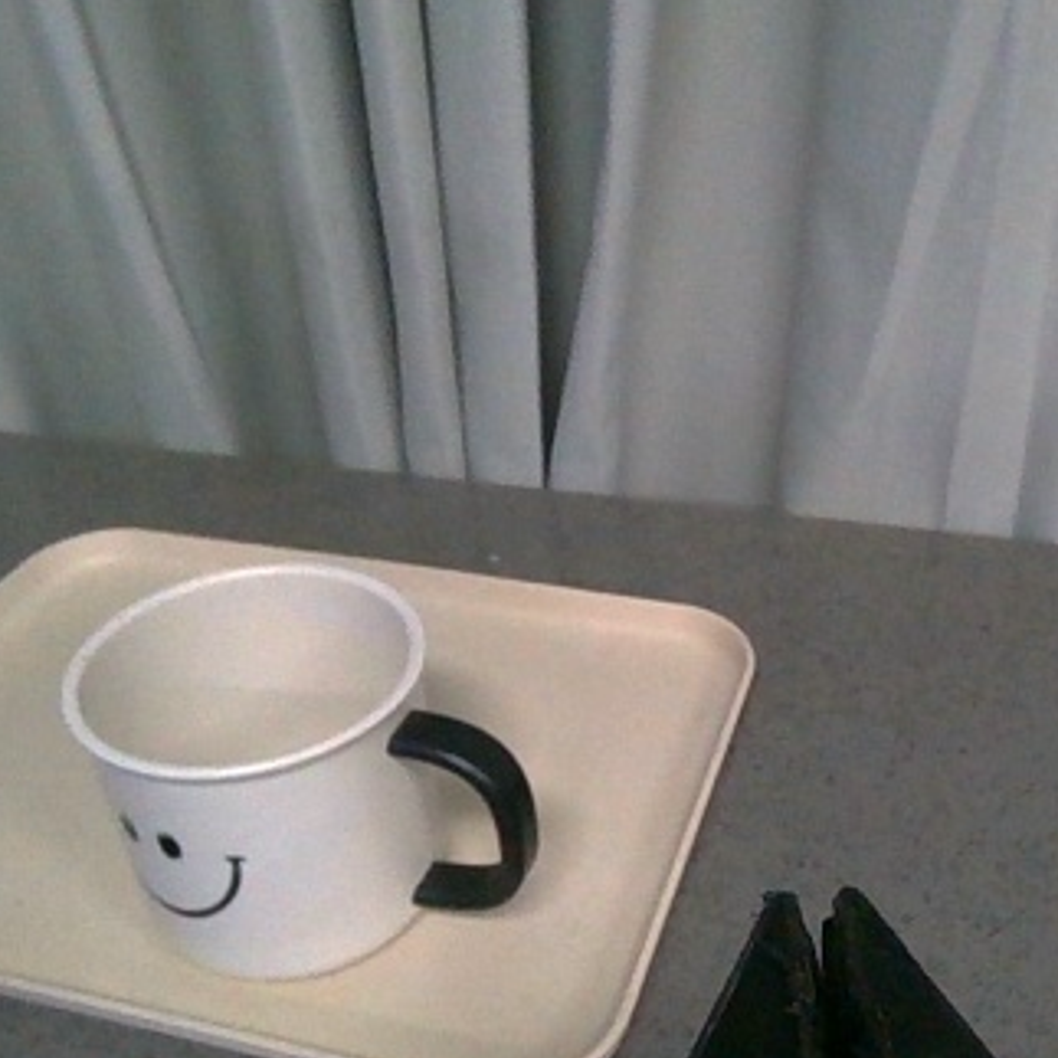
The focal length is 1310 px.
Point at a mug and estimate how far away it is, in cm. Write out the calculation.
Pixel: (247, 718)
Endpoints: (217, 575), (383, 942)
Size in pixels = sqrt((383 - 217)**2 + (942 - 575)**2) = 403 px
Real size ~ 11.7 cm
Distance from the camera = focal length * real size / size in pixels = 1310 * 11.7 / 403 = 38.0 cm
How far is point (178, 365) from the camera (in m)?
0.61
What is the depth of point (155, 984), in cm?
37.1
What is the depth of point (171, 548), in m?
0.57
